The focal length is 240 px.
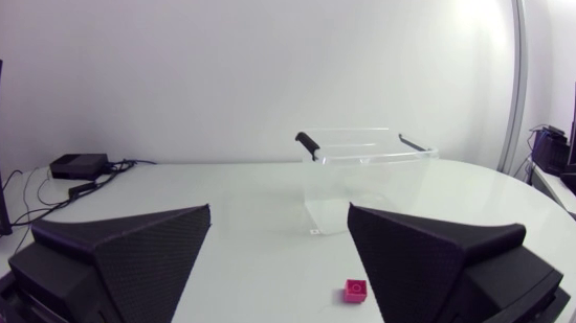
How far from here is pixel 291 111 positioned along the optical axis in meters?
0.762

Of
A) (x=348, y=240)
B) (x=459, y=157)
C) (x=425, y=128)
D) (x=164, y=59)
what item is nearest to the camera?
(x=348, y=240)

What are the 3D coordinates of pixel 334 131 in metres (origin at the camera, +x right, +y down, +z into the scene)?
(0.111, -0.072, 0.554)

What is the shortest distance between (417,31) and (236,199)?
2.829 feet

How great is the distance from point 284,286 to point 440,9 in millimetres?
1080

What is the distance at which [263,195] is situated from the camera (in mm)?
607

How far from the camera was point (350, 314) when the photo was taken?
28.8 cm

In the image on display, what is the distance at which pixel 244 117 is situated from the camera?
0.746 m

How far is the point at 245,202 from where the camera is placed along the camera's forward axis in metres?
0.573

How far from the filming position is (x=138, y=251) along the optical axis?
52 millimetres

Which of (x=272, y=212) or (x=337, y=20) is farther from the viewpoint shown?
(x=337, y=20)

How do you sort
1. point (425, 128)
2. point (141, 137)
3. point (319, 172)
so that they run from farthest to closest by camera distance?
point (425, 128), point (141, 137), point (319, 172)

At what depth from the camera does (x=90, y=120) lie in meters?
0.650

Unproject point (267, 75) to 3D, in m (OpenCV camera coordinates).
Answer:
(-0.063, -0.268, 0.705)

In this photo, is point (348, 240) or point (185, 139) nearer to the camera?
point (348, 240)

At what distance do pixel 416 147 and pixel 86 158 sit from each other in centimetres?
102.9

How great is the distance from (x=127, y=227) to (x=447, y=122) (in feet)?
3.741

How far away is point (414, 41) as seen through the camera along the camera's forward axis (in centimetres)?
71.9

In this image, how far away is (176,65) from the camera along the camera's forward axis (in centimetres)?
64.2

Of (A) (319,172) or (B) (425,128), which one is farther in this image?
(B) (425,128)

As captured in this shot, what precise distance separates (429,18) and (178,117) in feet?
3.329

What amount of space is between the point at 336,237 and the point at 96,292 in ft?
1.525

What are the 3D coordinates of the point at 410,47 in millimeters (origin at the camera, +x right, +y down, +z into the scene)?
(461, -417, 728)
